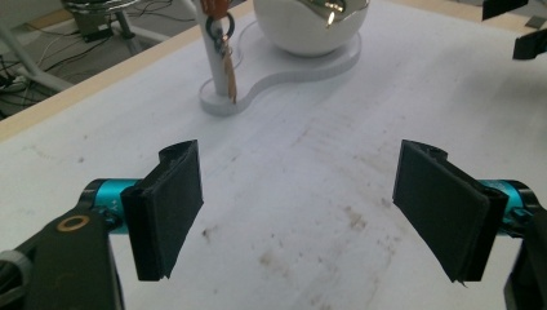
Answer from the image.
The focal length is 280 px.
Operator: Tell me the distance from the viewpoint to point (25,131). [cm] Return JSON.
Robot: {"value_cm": 30.4}
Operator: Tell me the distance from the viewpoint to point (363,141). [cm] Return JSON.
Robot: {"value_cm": 27.6}
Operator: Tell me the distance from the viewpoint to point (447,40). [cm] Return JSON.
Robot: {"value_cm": 40.2}
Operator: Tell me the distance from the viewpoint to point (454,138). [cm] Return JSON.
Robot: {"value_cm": 27.4}
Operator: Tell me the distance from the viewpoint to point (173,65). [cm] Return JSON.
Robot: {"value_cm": 37.9}
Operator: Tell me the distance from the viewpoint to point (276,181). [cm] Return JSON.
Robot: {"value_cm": 24.8}
